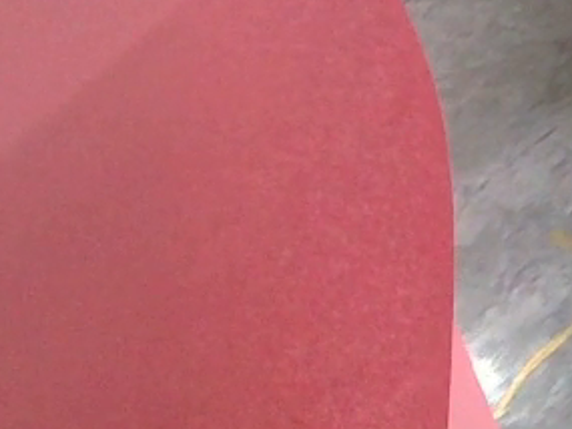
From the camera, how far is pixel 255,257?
around 5.2 inches
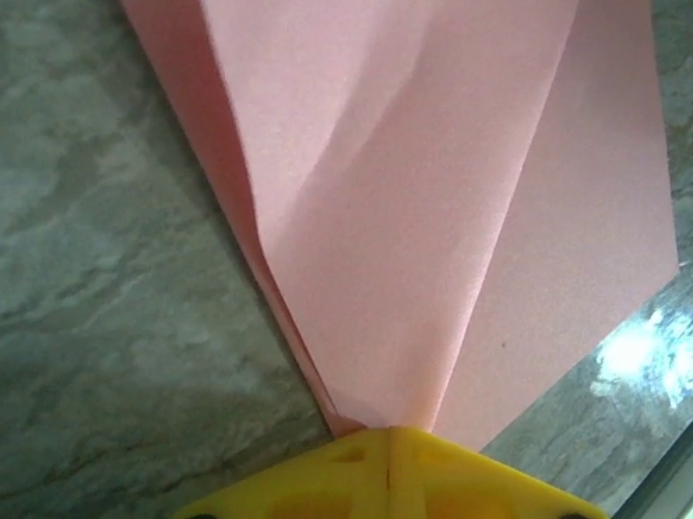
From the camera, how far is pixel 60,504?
around 2.7 inches
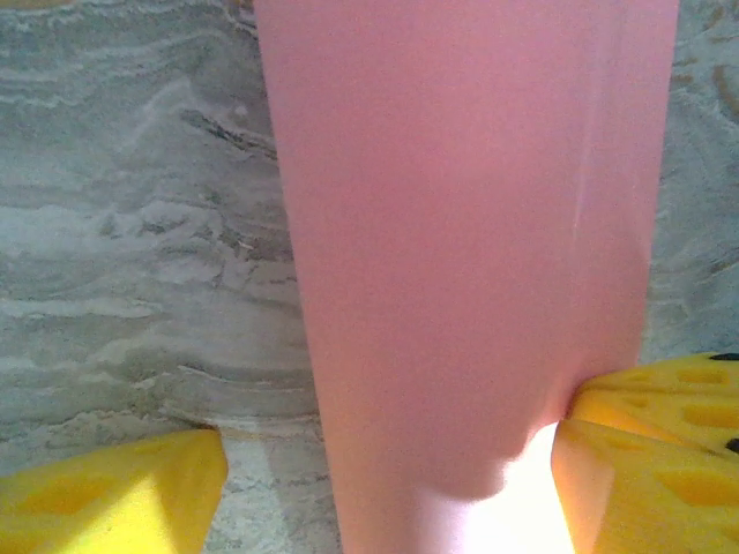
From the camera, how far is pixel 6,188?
around 2.6 inches
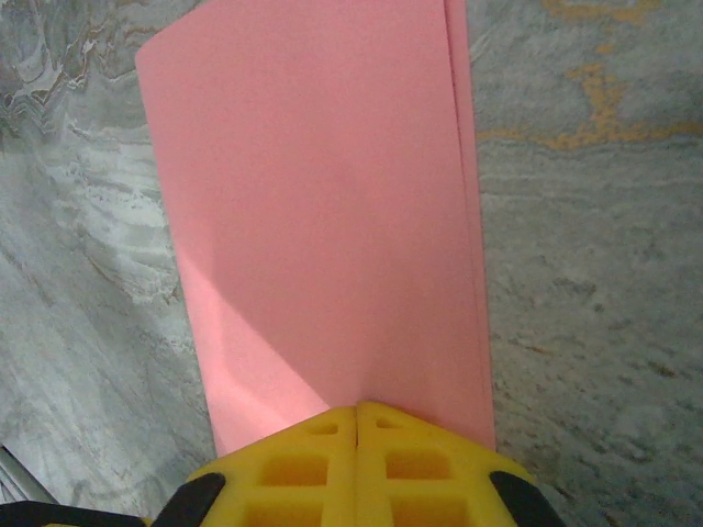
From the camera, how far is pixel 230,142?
around 4.1 inches
